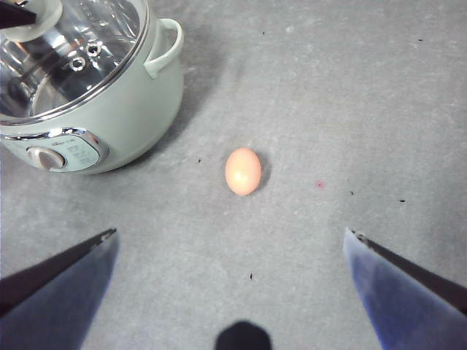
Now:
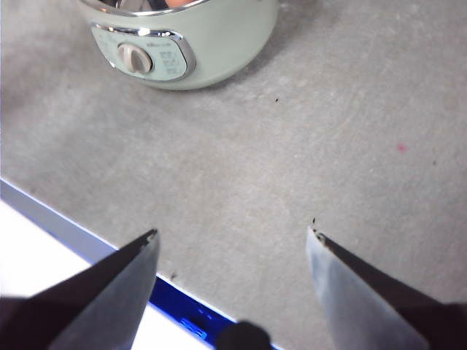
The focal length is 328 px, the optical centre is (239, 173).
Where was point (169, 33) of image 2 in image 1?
[72, 130]
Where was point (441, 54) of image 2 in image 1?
[340, 86]
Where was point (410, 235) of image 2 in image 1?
[342, 270]
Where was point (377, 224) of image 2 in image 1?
[310, 266]
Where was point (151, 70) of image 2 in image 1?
[65, 164]
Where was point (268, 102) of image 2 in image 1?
[191, 164]
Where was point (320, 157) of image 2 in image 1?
[247, 209]
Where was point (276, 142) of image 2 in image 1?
[204, 203]
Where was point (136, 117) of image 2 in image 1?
[66, 207]
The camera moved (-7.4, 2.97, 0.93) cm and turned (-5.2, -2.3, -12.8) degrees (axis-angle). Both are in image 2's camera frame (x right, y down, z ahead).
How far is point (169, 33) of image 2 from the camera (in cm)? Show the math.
Match in image 1: (72, 130)
Lens distortion: small
Without the rotation = (72, 130) rotated by (5.2, 2.3, 12.8) degrees = (102, 66)
Shift in x = 102 - 169 = -67 px
Pixels from centre = 102 - 239 = -137 px
Depth = (focal length * move right - pixels from centre * move ahead) / shift = (328 * (-7.4) - (-137) * 0.93) / (-67) = (-2427.2 - (-127.41)) / (-67) = -2299.79 / (-67) = 34.3 cm
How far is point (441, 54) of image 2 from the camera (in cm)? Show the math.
Match in image 1: (340, 86)
Lens distortion: small
Without the rotation = (340, 86) rotated by (5.2, 2.3, 12.8) degrees = (378, 79)
Shift in x = 378 - 441 = -63 px
Pixels from centre = 378 - 239 = 139 px
Depth = (focal length * move right - pixels from centre * move ahead) / shift = (328 * (-7.4) - 139 * 0.93) / (-63) = (-2427.2 - 129.27) / (-63) = -2556.47 / (-63) = 40.6 cm
